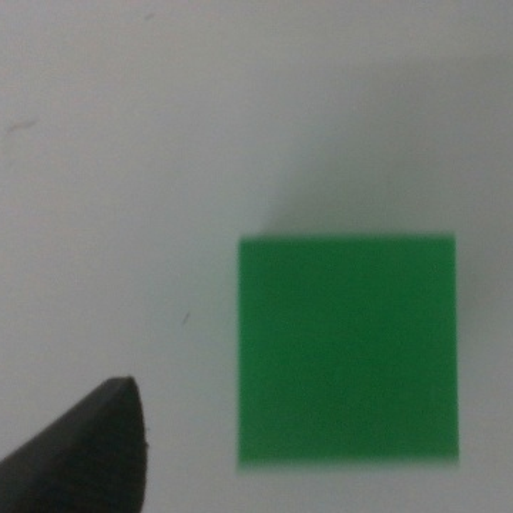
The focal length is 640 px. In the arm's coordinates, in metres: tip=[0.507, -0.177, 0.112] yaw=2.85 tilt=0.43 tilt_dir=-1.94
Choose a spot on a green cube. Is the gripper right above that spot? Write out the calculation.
Green cube: pixel (348, 351)
Where the gripper would land: (343, 387)
Error right in the image ~ 0.002 m
Error up in the image ~ 0.008 m
Image right, in the arm's axes = (cos(yaw), sin(yaw)) = (cos(2.85), sin(2.85)) = (-0.958, 0.287)
Image up, in the arm's axes = (-sin(yaw), cos(yaw)) = (-0.287, -0.958)
Move = error right * image right + error up * image up = 0.002 * (-0.958, 0.287) + 0.008 * (-0.287, -0.958) = (-0.004, -0.007) m
Goal = tip + move = (0.507, -0.177) + (-0.004, -0.007) = (0.503, -0.184) m
Distance to move = sqrt((-0.004)**2 + (-0.007)**2) = 0.008 m
Lined up (within 0.02 m)? 0.008 < 0.02, so yes
